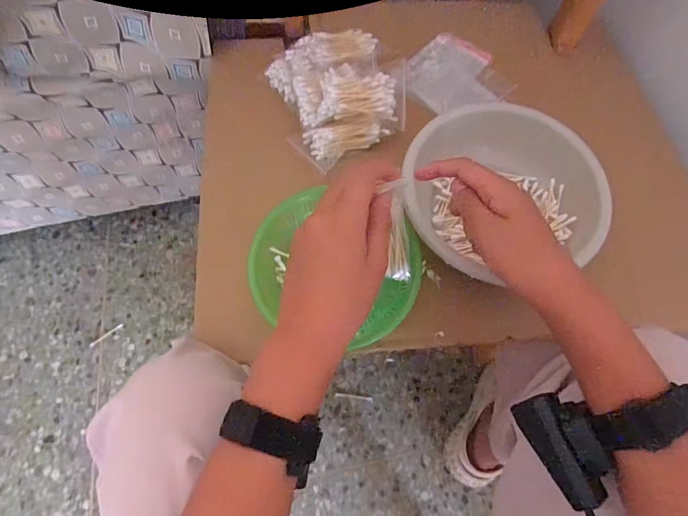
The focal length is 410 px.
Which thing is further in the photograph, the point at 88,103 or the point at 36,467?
the point at 36,467

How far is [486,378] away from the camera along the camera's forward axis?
82.3cm

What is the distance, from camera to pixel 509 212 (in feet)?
0.979

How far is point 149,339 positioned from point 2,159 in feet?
1.329

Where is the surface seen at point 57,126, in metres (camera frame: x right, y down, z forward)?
(-0.457, -0.210, 0.660)

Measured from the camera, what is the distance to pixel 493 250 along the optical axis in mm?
299

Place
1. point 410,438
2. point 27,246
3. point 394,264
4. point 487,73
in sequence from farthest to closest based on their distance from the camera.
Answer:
point 27,246, point 410,438, point 487,73, point 394,264

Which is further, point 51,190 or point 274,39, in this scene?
point 51,190

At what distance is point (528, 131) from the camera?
43.7 cm

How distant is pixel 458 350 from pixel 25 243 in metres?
0.987

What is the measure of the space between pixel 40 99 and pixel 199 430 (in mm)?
595

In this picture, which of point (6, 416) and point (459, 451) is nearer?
point (459, 451)

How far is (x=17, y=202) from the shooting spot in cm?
79.0

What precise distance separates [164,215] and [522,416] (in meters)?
0.894

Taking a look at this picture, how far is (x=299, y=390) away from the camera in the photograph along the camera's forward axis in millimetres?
268

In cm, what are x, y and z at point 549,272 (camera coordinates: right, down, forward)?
(14.1, 1.0, 28.4)

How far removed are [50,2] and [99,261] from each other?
0.572 metres

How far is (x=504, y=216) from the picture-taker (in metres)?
0.299

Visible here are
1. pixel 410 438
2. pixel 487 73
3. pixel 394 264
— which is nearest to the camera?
pixel 394 264

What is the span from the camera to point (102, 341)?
847 millimetres

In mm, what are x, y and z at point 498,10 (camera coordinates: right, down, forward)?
(236, -378, 632)

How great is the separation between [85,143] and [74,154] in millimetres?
34

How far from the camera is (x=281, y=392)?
0.265m
